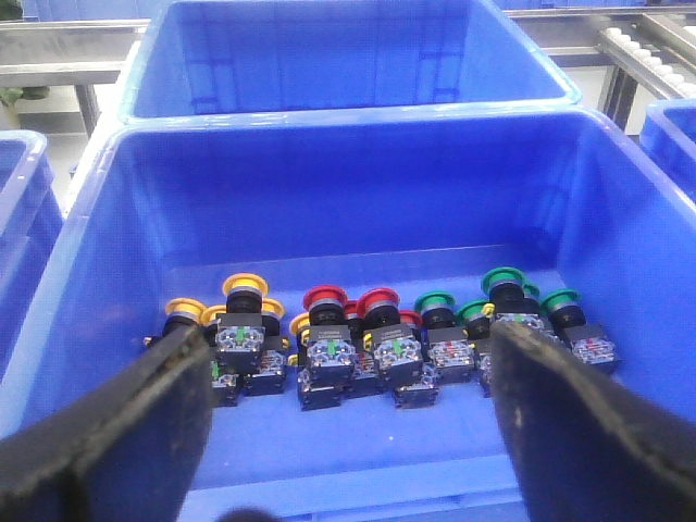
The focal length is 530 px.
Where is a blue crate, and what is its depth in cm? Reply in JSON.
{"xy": [213, 59], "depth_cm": 72.4}
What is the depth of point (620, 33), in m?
1.14
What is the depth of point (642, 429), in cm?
7.0
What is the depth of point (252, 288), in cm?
44.5
